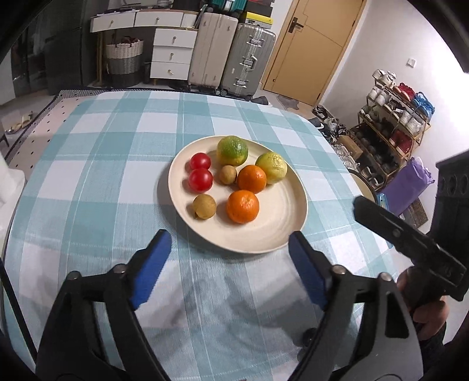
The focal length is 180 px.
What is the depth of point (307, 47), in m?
1.764
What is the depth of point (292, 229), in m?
0.251
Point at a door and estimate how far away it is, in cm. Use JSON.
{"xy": [317, 49], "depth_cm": 178.4}
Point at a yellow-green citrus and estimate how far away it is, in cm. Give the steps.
Location: (270, 167)
Opposite edges: (264, 153), (280, 180)
Size in pixels = √((280 - 264)² + (180 - 153)²) = 31 px
Physical size ≈ 5.3 cm
Distance from the camera = focal length × physical size / size in pixels = 180 × 5.3 / 31 = 30.8 cm
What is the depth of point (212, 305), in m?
0.174
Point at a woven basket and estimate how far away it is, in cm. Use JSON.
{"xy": [123, 62], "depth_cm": 121.3}
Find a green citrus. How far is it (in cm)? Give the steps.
Location: (232, 150)
Opposite edges: (216, 151), (248, 151)
Size in pixels = 248 - 216 = 32 px
Physical size ≈ 5.2 cm
Distance from the camera = focal length × physical size / size in pixels = 180 × 5.2 / 32 = 29.2 cm
